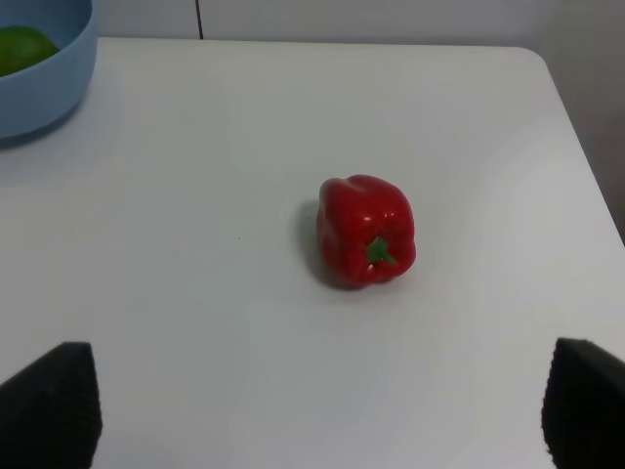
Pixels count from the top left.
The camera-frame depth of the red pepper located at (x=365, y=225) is 419 millimetres.
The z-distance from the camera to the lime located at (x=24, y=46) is 518 millimetres.
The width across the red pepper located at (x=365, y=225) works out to 72 millimetres.
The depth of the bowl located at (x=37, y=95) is 485 millimetres.
